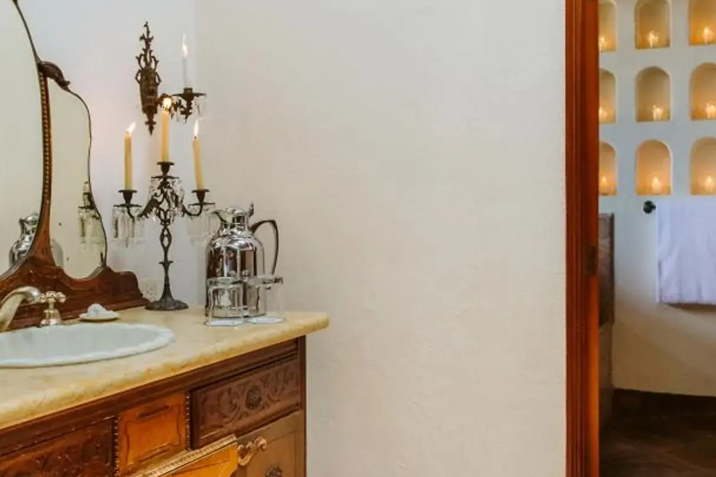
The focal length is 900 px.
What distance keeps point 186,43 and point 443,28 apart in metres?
0.82

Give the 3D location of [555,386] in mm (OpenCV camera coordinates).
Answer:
(528, 401, 2416)

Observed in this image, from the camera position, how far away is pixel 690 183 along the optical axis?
14.7 ft

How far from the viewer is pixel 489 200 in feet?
8.12

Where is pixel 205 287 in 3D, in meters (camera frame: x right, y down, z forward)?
(-0.45, 0.15, 2.62)

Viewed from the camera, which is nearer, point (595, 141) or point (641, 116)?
point (595, 141)

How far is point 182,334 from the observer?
200 cm

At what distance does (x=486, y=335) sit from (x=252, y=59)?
3.57ft

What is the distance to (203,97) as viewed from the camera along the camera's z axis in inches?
110

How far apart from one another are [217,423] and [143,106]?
1.10 metres

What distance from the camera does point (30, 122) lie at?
7.14 ft

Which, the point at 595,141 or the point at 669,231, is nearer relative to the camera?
the point at 595,141

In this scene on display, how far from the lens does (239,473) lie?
6.43ft

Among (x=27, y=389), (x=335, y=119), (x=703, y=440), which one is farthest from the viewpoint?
(x=703, y=440)

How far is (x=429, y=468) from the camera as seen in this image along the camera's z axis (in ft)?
8.41

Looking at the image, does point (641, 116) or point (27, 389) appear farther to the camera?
point (641, 116)

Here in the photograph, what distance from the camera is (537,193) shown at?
2424 millimetres

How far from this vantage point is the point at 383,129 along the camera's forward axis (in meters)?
2.59

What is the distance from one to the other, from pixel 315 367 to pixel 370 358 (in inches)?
7.5

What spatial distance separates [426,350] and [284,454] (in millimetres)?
591

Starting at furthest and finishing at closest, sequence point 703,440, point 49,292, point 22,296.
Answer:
point 703,440
point 49,292
point 22,296

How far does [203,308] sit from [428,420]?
718mm

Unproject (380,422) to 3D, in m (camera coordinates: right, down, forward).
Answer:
(0.07, 0.55, 2.63)
